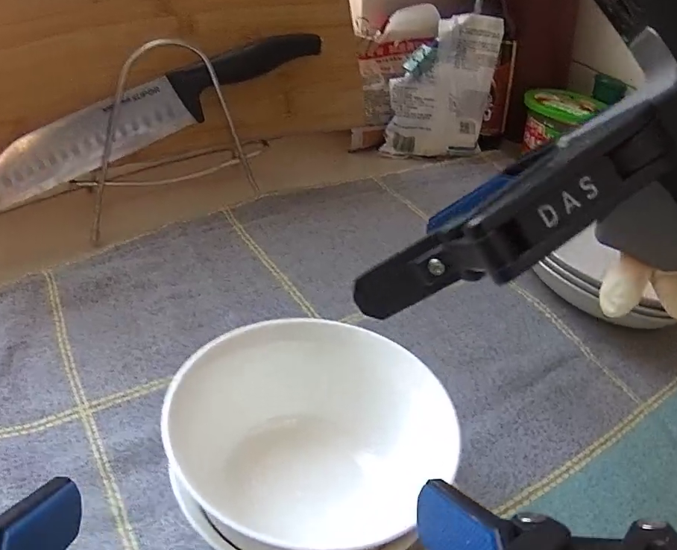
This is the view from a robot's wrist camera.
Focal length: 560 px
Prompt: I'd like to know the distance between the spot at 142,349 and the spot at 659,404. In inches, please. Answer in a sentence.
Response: The distance of the spot at 142,349 from the spot at 659,404 is about 13.2 inches.

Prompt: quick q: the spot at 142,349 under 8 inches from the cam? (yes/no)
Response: no

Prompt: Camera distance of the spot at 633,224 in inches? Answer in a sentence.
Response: The spot at 633,224 has a depth from the camera of 7.3 inches.

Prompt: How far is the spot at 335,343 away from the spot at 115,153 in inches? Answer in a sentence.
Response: In the real scene, the spot at 335,343 and the spot at 115,153 are separated by 10.7 inches, point to point.

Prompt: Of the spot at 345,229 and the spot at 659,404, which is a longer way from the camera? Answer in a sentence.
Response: Depth comparison of the spot at 345,229 and the spot at 659,404: the farther is the spot at 345,229.

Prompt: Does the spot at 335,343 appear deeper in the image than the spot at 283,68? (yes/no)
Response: no

